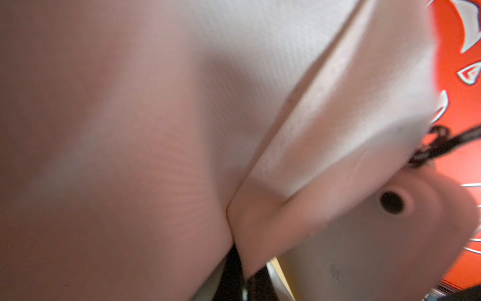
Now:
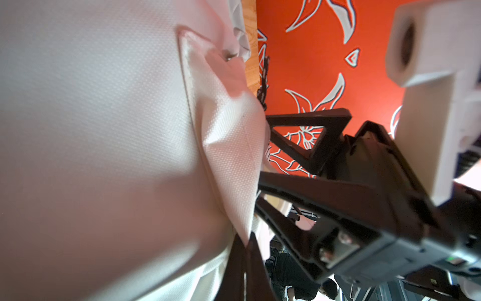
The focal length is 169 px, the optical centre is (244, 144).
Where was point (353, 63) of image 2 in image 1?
[470, 80]
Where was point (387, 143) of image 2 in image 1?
moved
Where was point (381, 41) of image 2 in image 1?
out of view
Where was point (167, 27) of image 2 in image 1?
out of view
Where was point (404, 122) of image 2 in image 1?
out of view
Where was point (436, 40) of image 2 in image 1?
out of view
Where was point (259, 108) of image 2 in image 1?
moved
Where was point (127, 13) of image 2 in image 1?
out of view
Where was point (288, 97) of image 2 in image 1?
hidden
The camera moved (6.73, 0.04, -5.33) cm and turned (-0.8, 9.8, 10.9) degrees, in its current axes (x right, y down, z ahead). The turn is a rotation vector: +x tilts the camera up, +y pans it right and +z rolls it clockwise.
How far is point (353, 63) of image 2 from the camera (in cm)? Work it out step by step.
In image 1: (470, 80)
Lens distortion: small, but non-square pixels can throw off triangulation
Depth by eye ≈ 48.0 cm
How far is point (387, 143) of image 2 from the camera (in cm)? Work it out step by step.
In image 1: it moved, so can't triangulate
Depth by eye ≈ 12.3 cm
